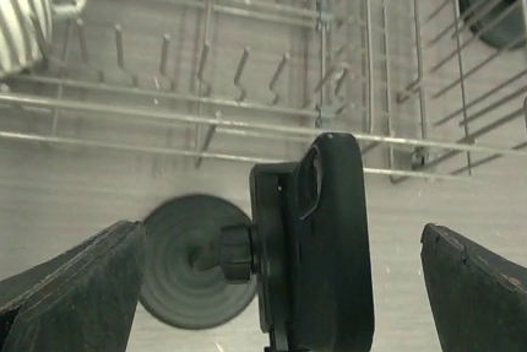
- Compared with the jaws, is the rack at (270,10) on the left or the right?
- Going by the photo, left.
- How far forward along the tool axis does the rack sit relative to the gripper's fingertips?
- Estimated 34.8 centimeters.
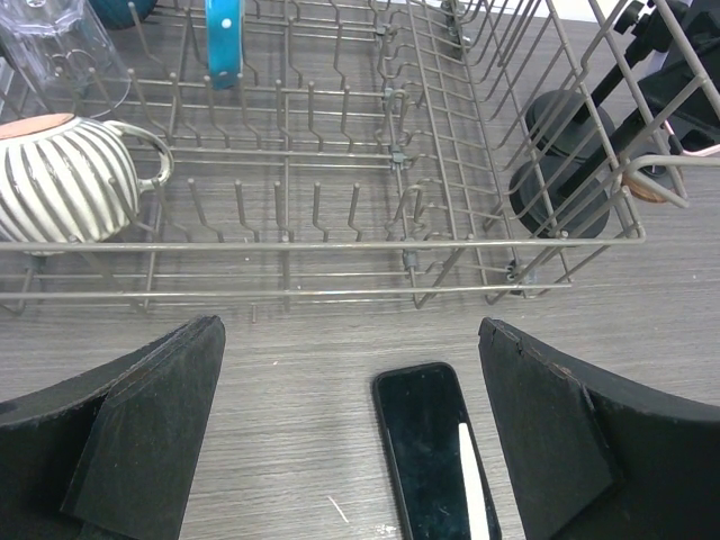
- Compared with the jaws, is the striped mug on the left or the right?
- Going by the photo, left.
- How far forward along the tool axis does the striped mug sit relative to the gripper's fingertips?
- Estimated 15.0 centimeters.
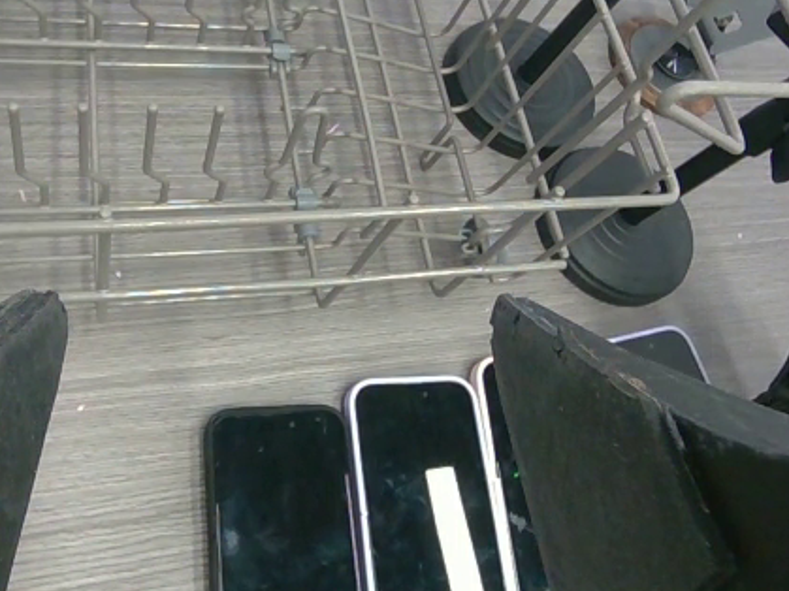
- Compared with the jaws, is the dish rack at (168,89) on the left or the right?
- Going by the photo, left.
- How far forward along the tool axis does the dish rack sit relative to the gripper's fingertips?
- Estimated 26.3 centimeters.
